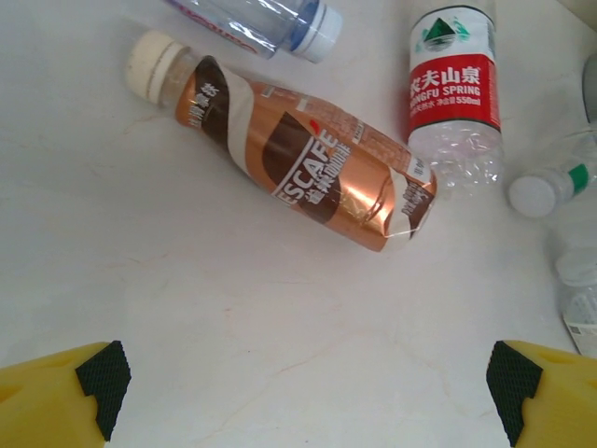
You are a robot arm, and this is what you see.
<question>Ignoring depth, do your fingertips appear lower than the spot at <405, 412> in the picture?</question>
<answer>no</answer>
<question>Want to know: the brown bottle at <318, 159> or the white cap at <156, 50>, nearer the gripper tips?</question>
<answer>the brown bottle</answer>
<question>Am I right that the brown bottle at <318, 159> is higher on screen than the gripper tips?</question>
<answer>yes</answer>
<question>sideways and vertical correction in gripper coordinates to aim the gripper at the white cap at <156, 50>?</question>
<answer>6.8 cm left, 7.1 cm up</answer>
